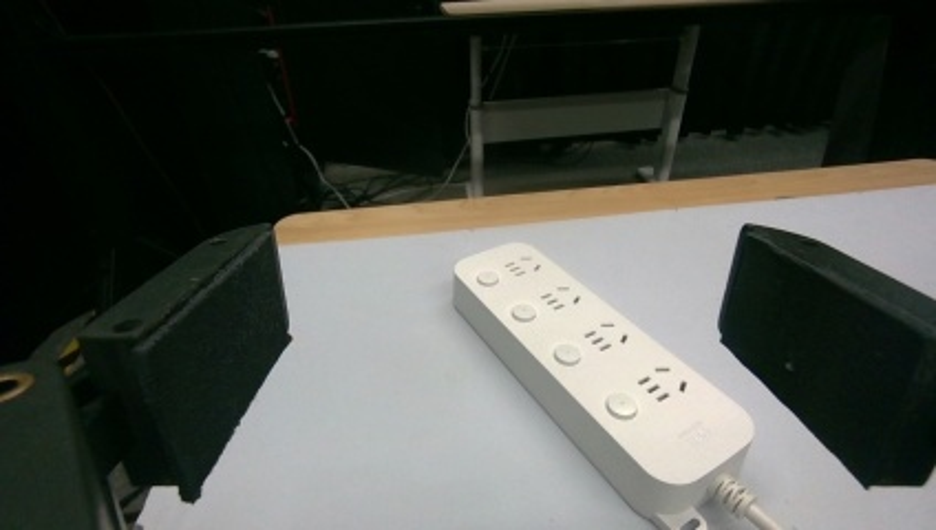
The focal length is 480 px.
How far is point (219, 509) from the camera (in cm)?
23.5
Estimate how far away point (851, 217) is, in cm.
45.2
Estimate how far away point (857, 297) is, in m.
0.069
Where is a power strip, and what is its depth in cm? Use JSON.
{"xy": [661, 431], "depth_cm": 23.0}
